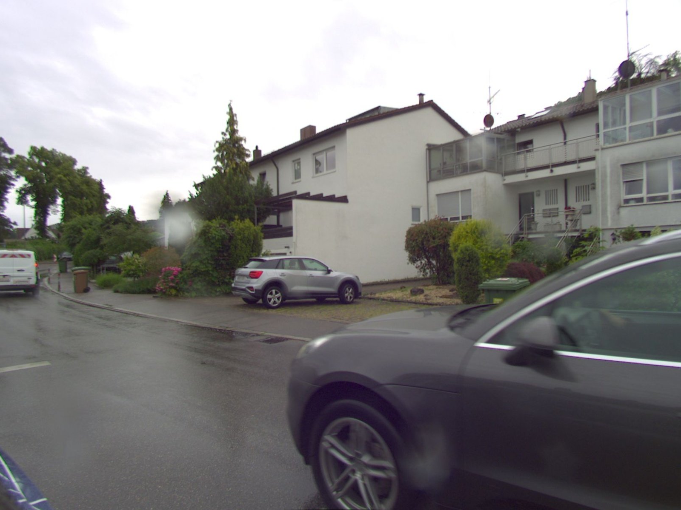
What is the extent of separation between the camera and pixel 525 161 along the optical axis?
2276 centimetres

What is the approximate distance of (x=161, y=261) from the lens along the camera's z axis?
18309mm

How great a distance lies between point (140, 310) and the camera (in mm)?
12412

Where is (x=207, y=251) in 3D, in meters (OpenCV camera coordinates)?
(-4.85, -0.12, 15.46)

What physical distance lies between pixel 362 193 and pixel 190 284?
9.48 meters

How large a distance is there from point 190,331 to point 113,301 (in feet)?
9.51

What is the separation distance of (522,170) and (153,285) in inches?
758

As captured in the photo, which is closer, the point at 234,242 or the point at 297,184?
the point at 234,242

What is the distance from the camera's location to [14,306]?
1364 centimetres

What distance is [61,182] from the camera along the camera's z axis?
71.5 meters

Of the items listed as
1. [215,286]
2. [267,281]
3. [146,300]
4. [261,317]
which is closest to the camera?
[261,317]

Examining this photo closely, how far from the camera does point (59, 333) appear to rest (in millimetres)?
8516

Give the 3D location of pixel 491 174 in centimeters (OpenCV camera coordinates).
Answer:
(764, -394, 2149)

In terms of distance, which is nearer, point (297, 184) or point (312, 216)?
point (312, 216)

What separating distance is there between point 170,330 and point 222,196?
8467 mm

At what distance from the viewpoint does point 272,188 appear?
26.0 meters

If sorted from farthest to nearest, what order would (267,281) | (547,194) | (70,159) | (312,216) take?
1. (70,159)
2. (547,194)
3. (312,216)
4. (267,281)

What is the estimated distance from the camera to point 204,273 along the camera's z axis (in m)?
15.4

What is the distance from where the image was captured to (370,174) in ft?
69.9

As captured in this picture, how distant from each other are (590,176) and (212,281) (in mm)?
17878

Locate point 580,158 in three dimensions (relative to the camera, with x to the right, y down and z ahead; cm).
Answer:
(1161, -455, 2058)

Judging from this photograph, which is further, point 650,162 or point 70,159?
point 70,159

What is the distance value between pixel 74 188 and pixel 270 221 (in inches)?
2586
